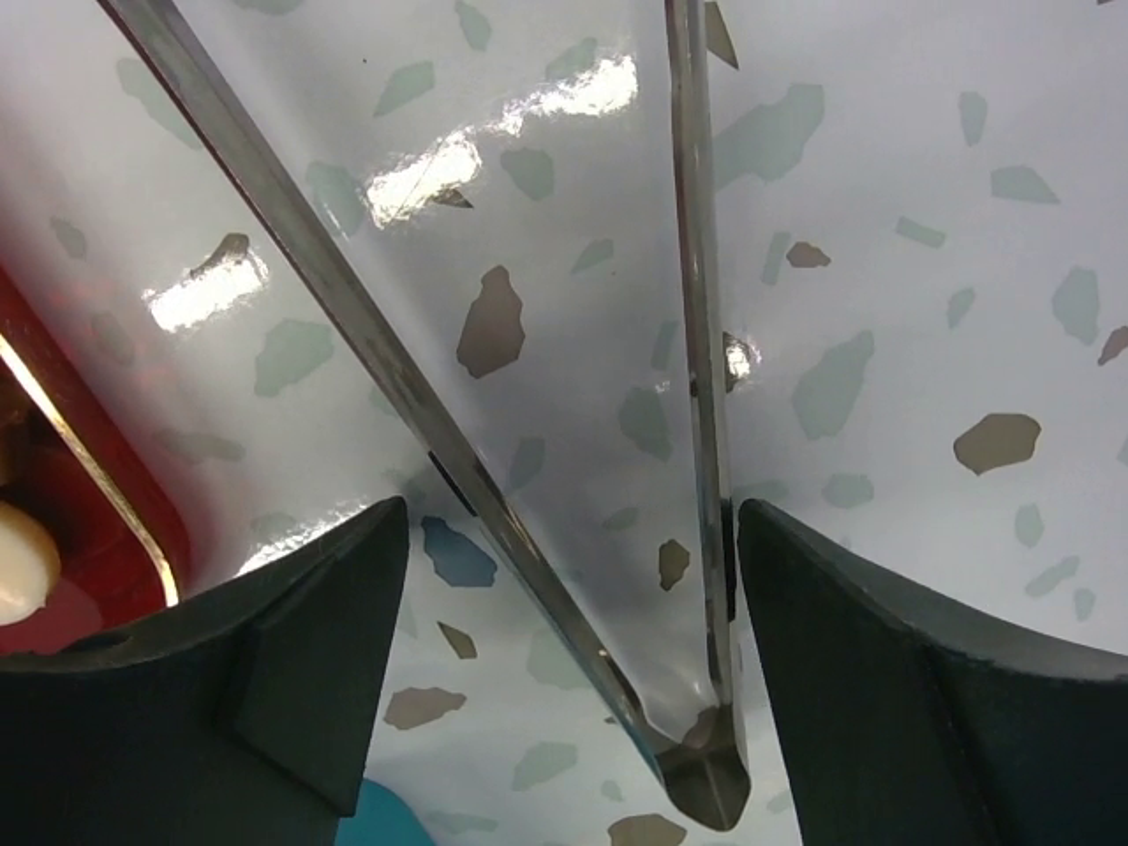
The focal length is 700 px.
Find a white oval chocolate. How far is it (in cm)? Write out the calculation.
Pixel: (29, 554)
Opposite edges: (30, 517), (30, 614)
Apparent span = 614 - 517 = 97 px
Actual span ≈ 1.9 cm
Distance from the camera = focal length × actual span / apparent span = 700 × 1.9 / 97 = 13.7 cm
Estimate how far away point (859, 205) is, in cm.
13.5
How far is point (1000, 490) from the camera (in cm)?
15.7
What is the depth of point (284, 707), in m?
0.09
